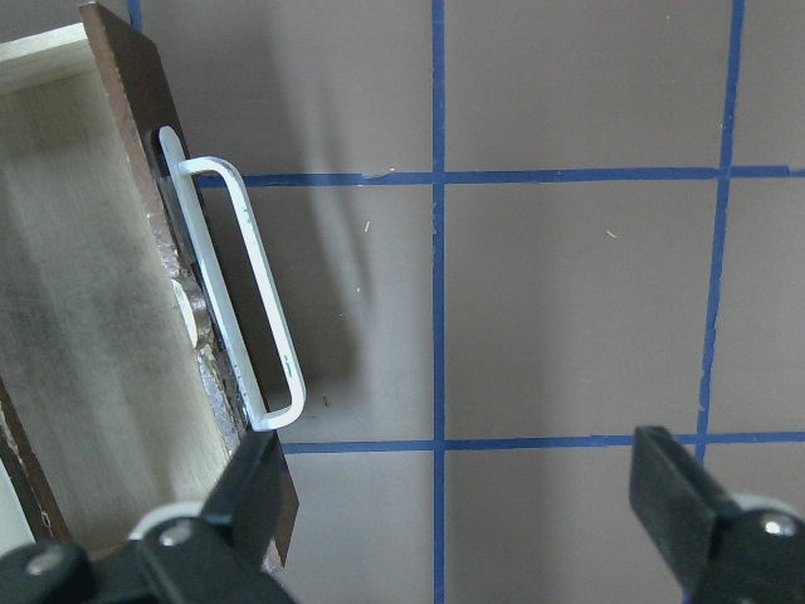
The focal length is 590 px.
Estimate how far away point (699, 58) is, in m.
0.47
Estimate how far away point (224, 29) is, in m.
0.46
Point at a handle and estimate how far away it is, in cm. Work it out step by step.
Pixel: (183, 169)
Edges: (200, 157), (283, 425)
Span in the image = √((283 - 200)² + (425 - 157)²) = 281 px
Physical span ≈ 17.8 cm
Depth = focal length × physical span / span in the image = 590 × 17.8 / 281 = 37.4 cm
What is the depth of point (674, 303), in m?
0.51
